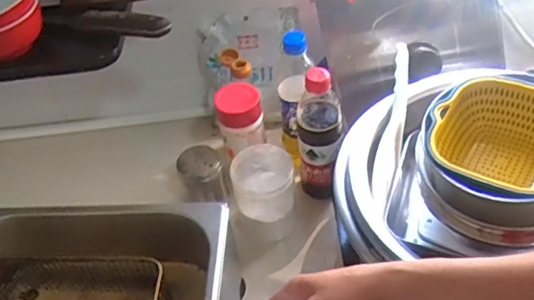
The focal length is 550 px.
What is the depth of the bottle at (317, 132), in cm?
76.2
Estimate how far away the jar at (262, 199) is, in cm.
78.7
